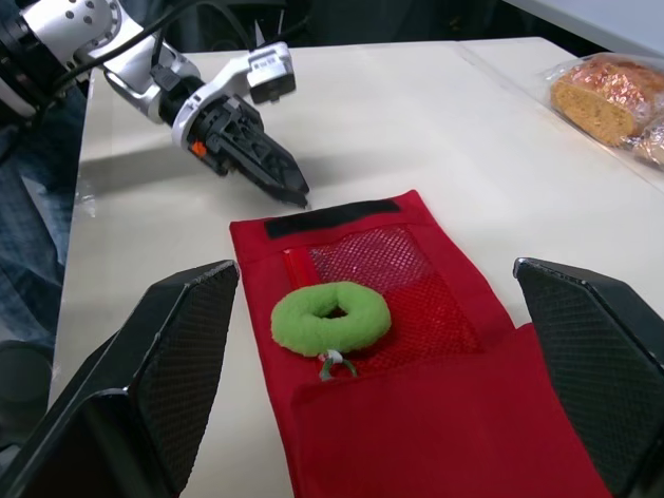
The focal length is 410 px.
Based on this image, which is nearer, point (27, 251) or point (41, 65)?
point (41, 65)

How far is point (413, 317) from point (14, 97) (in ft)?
1.08

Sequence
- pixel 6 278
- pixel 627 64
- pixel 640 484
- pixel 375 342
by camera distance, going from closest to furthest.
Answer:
pixel 640 484, pixel 375 342, pixel 627 64, pixel 6 278

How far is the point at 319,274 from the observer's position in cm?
29.8

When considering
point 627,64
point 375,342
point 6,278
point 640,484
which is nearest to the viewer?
point 640,484

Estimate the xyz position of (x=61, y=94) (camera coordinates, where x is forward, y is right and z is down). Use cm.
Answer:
(32.9, -21.8, -12.5)

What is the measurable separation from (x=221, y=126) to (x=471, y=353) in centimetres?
24.4

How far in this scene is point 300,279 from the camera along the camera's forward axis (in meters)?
0.29

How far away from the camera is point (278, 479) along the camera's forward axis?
0.717ft

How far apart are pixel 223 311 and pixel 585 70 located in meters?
0.58

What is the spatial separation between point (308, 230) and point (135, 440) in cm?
27.6

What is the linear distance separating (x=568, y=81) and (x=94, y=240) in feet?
1.86

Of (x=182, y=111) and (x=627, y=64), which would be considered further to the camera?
(x=627, y=64)

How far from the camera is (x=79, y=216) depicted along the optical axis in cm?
34.3

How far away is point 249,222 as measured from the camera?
337 millimetres

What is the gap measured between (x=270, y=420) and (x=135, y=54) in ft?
0.94

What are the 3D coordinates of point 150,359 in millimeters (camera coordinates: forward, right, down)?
(60, -27, 16)

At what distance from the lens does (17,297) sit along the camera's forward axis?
0.84 metres

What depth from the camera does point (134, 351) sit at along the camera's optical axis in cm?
6.1

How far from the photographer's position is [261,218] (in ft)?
1.12

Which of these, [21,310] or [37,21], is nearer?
[37,21]

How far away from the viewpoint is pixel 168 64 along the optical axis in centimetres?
32.6

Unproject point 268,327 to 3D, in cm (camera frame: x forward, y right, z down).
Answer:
(26.7, -4.1, 5.1)
